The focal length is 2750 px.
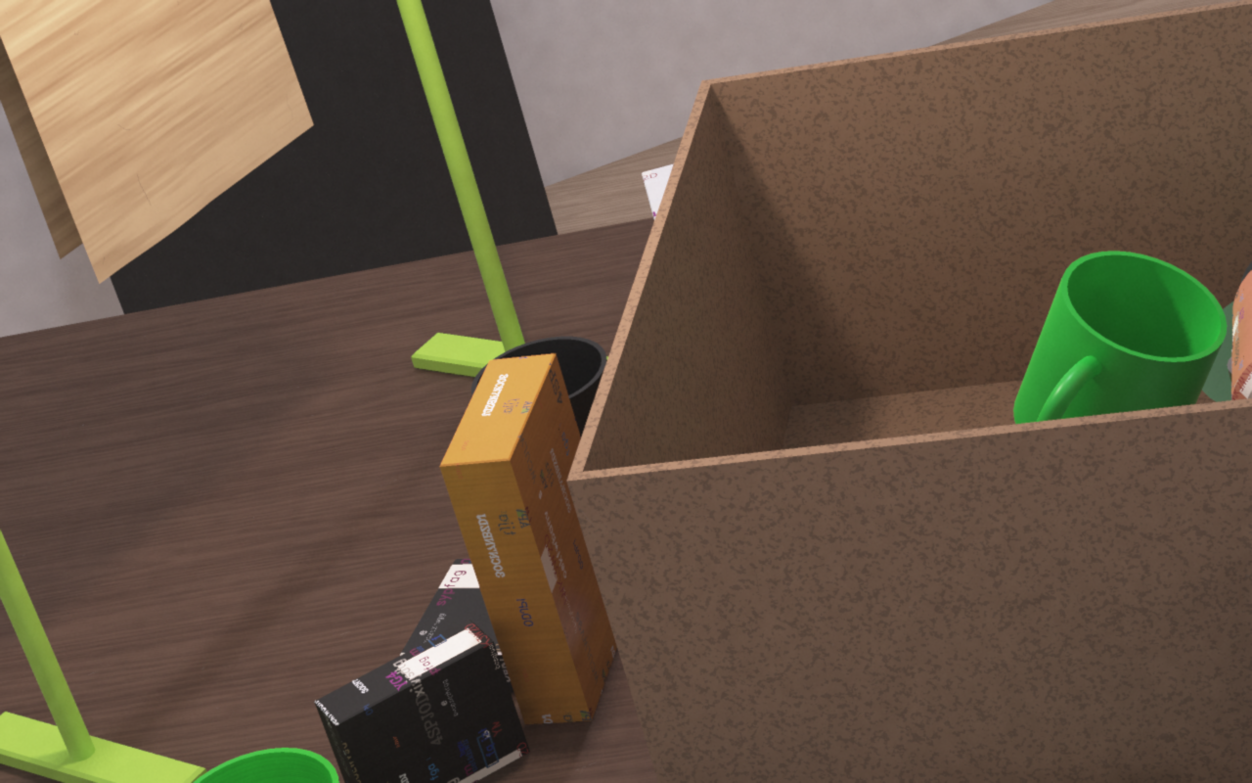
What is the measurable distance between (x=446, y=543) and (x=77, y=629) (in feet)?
0.747

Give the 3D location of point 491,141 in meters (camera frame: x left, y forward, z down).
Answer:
(0.167, 3.418, -0.311)

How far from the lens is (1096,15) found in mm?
4153

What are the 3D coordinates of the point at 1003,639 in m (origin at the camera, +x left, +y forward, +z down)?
(-0.168, 1.225, 0.110)

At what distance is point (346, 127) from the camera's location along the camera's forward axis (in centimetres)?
306.1

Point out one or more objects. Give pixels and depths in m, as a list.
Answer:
- box [530,537]: 1.378 m

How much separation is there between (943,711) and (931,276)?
1.298 ft

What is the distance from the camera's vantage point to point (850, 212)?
1.572m

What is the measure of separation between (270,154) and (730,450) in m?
0.310

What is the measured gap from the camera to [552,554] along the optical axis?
1.401 meters

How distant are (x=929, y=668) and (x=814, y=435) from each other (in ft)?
1.277

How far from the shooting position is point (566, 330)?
1.807 m

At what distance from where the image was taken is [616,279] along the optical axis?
185.1cm

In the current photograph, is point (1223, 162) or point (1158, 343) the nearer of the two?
point (1158, 343)

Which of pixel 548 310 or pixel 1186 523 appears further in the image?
pixel 548 310

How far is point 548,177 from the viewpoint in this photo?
4107mm

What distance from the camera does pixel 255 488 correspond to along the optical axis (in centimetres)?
172.9

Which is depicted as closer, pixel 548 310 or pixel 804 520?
pixel 804 520
